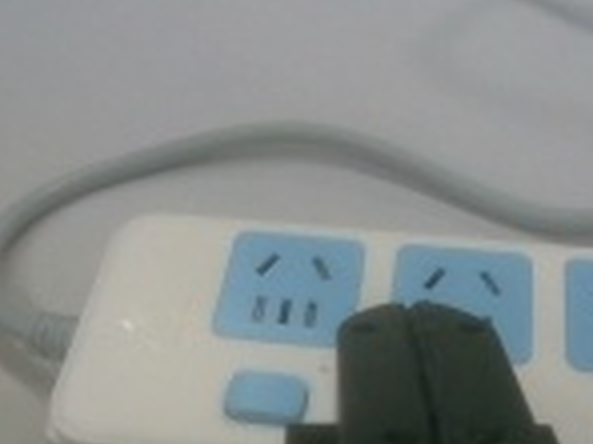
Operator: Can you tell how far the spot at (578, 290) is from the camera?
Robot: 211 millimeters.
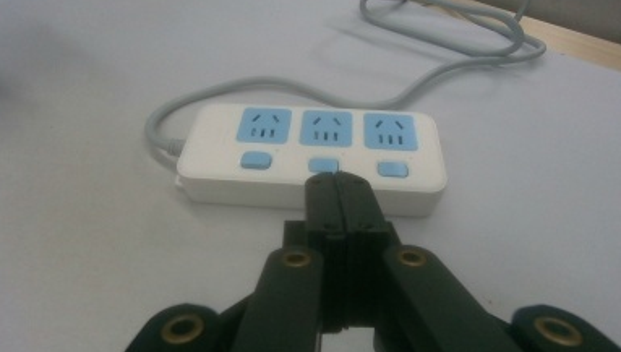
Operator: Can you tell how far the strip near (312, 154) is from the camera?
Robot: 223 millimeters.
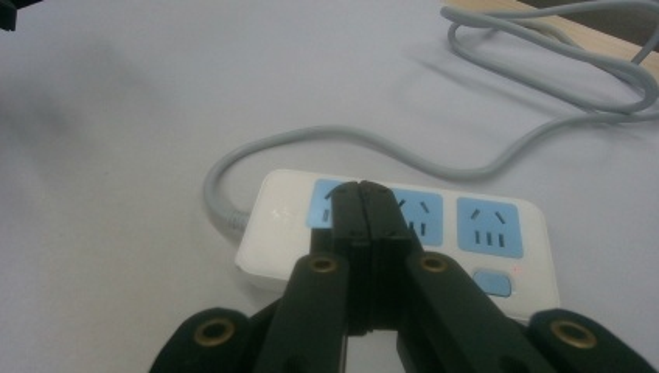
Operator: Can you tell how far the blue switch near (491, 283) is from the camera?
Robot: 170 millimeters.
